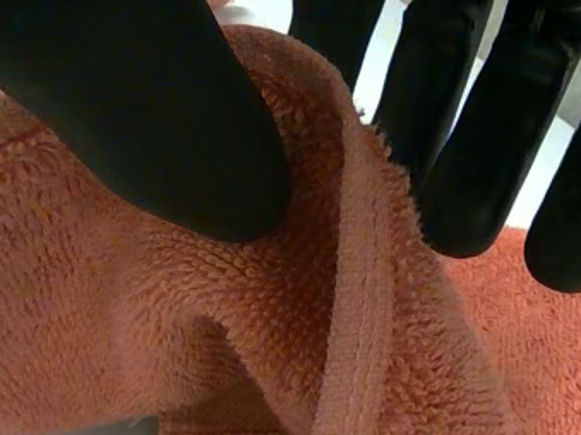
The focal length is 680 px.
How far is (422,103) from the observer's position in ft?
0.467

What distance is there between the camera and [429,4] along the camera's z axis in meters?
0.140

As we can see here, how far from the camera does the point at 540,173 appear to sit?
1.635 ft

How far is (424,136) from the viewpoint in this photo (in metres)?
0.144

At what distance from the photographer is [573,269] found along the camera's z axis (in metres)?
0.117

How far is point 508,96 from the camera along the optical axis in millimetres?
126
